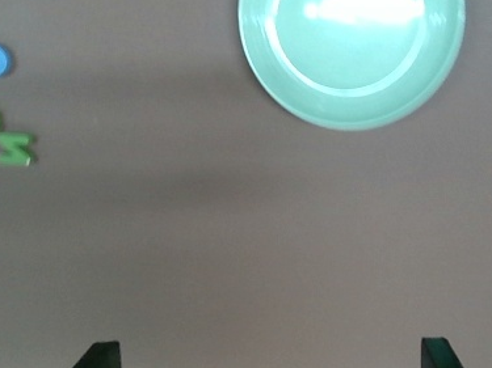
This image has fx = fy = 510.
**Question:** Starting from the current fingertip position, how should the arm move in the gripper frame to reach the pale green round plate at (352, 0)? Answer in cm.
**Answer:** 5.6 cm to the right, 17.1 cm up and 31.5 cm forward

